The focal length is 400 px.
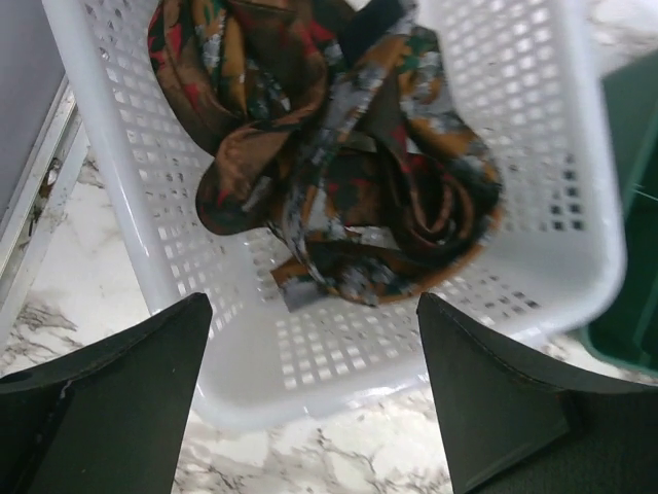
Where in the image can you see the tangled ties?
[339,175]

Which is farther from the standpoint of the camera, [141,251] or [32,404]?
[141,251]

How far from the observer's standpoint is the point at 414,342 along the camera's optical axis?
24.0cm

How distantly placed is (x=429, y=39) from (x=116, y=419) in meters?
0.296

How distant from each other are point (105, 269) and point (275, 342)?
0.145m

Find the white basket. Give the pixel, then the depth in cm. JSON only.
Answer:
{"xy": [555, 207], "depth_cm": 26.3}

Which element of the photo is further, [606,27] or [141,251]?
[606,27]

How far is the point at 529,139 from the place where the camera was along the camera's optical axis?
0.878 feet

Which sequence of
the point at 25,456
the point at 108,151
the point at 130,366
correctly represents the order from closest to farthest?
the point at 25,456 < the point at 130,366 < the point at 108,151

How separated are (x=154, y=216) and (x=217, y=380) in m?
0.094

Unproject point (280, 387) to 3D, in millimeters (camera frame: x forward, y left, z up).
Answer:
(227, 29, -76)

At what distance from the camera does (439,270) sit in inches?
10.35

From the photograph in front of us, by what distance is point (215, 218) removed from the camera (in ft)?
0.790

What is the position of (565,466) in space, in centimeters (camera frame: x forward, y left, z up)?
(6.1, -3.6, -3.3)

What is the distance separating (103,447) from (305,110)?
8.32 inches

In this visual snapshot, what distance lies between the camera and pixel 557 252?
0.260 meters

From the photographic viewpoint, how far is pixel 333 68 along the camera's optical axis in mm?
265

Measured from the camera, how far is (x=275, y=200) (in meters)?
0.264

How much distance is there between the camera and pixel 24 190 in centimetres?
29.5
